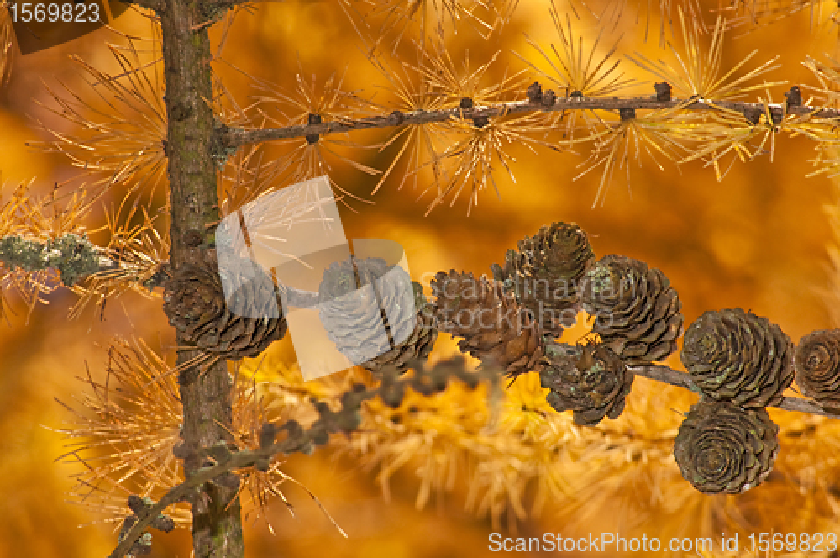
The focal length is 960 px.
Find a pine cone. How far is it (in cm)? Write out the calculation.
Location: (217, 316)
Opposite edges: (163, 293), (284, 331)
Size in pixels = √((284 - 163)² + (331 - 293)²) = 127 px
Physical size ≈ 3.1 cm
Distance = focal length · physical size / size in pixels = 960 · 3.1 / 127 = 23.4 cm
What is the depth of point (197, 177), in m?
0.258
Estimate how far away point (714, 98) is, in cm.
25.4
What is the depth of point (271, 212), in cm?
26.8
